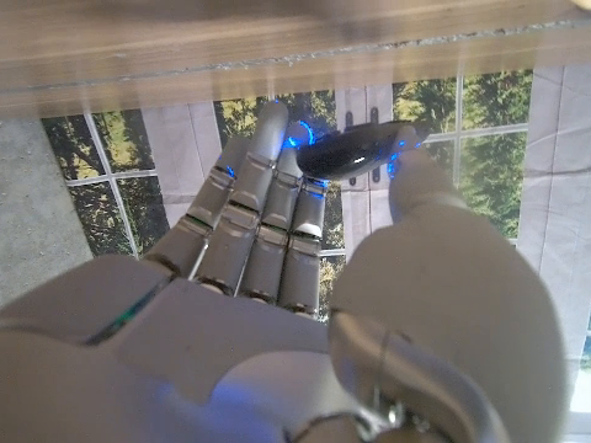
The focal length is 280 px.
What's the range from the camera to point (578, 353)?

It's roughly 577 millimeters from the lens.

So how far is point (76, 251) from point (303, 35)?

Best guess: 738 millimeters.

Estimate depth: point (76, 251).

675 millimeters from the camera.

Tell me the distance from the viewpoint to point (303, 35).

Roughly 210 millimeters from the viewpoint.

Please give distance of point (198, 137) from point (495, 179).

approx 585 millimeters

how far away is point (578, 353) from point (329, 277)

Close to 554 millimeters.

distance from camera to point (495, 179)?

Estimated at 518 millimeters.

Which would the camera see as farther away: point (198, 137) or point (69, 52)?

Point (198, 137) is the more distant one.

